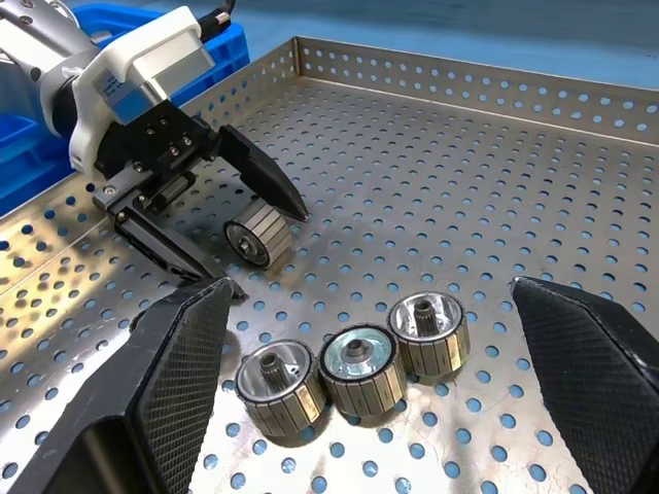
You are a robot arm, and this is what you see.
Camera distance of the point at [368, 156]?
The point at [368, 156] lies at roughly 31.8 centimetres from the camera.
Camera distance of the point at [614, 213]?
The point at [614, 213] lies at roughly 25.5 centimetres from the camera.
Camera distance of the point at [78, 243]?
The point at [78, 243] lies at roughly 27.8 centimetres from the camera.
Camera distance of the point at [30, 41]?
The point at [30, 41] lies at roughly 20.2 centimetres from the camera.
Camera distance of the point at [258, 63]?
The point at [258, 63] lies at roughly 38.4 centimetres from the camera.
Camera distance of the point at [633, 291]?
The point at [633, 291] lies at roughly 21.4 centimetres from the camera.
